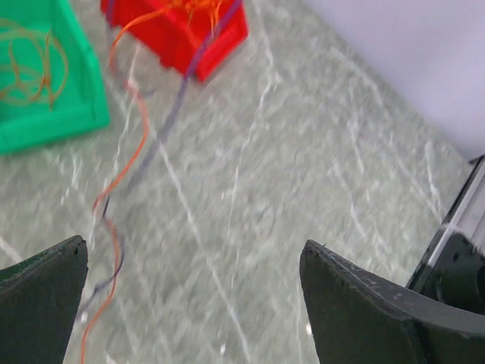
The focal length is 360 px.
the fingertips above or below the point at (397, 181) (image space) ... below
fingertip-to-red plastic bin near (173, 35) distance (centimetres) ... 36.0
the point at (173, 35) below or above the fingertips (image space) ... above
